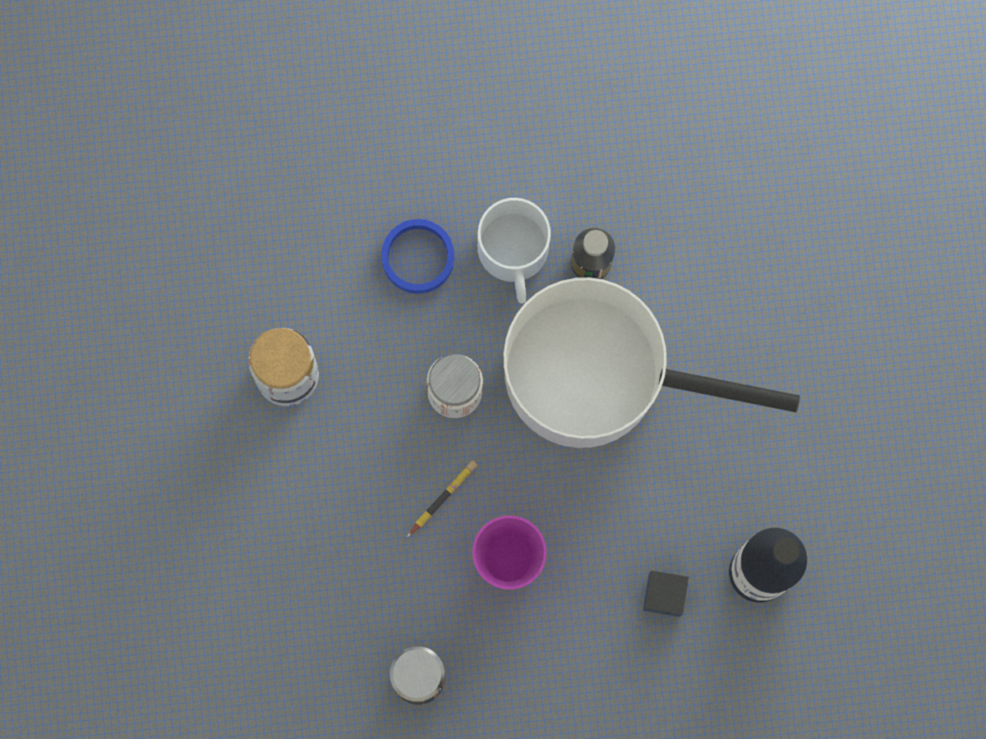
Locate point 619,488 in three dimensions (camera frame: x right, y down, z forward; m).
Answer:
(0.159, 0.150, 3.554)

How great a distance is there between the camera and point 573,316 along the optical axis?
3583mm

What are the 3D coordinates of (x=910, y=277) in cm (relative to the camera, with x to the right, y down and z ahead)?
(53.3, -11.7, 360.0)

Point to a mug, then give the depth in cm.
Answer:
(513, 241), 359.7 cm

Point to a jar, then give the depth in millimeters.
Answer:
(454, 385), 3464 millimeters

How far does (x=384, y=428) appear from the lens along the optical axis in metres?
3.562

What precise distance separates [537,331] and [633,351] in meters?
0.124

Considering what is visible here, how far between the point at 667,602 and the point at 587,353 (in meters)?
0.335

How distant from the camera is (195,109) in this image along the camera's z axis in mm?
3623

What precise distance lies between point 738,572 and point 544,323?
412 millimetres

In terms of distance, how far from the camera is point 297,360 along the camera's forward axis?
11.243ft

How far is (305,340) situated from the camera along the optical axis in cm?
344.9

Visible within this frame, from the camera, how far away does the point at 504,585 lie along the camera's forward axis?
11.315ft

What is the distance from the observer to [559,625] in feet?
11.570

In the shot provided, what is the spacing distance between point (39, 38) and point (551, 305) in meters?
0.746

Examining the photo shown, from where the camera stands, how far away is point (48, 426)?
355.8cm
